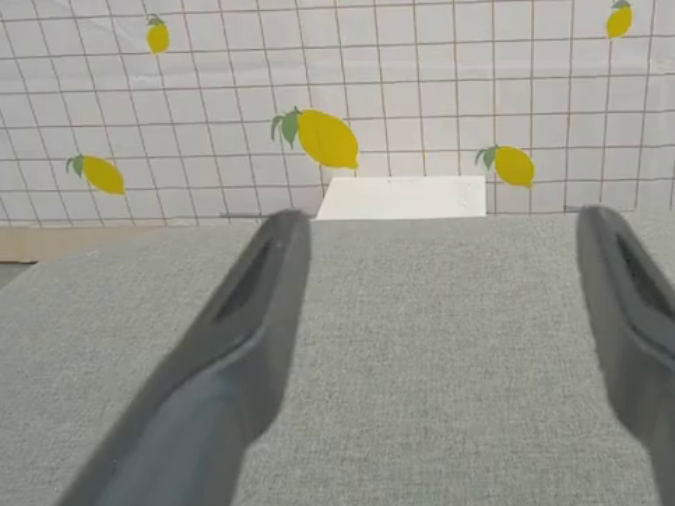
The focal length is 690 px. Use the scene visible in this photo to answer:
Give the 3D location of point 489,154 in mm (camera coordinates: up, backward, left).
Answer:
(133, -893, -207)

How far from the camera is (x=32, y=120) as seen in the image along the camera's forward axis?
0.97 metres

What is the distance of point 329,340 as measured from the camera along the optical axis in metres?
0.33

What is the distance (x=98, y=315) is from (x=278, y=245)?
0.31m

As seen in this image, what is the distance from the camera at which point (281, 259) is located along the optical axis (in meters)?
0.09

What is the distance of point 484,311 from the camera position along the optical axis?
1.084 ft

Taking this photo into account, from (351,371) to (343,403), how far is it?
0.066 ft

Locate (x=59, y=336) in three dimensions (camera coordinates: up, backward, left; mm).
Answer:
(-42, -375, 142)

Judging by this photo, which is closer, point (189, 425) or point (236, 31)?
point (189, 425)

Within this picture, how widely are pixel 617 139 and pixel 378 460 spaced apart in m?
0.72

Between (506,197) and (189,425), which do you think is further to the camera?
(506,197)

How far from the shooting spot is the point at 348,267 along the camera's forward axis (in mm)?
383

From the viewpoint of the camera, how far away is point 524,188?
2.998ft

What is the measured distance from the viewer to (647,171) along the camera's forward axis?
2.851 ft

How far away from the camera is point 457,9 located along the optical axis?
79.1 centimetres

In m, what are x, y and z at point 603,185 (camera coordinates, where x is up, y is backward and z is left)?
(0.092, -0.890, -0.364)

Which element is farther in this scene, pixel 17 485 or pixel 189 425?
pixel 17 485

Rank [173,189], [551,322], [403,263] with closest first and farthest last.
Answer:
1. [551,322]
2. [403,263]
3. [173,189]

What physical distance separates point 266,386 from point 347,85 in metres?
0.82

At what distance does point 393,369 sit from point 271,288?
0.726 feet

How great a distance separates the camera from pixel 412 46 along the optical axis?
82.7cm

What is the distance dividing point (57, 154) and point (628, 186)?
798 mm

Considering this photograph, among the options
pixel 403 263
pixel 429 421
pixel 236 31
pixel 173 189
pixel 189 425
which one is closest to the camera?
pixel 189 425
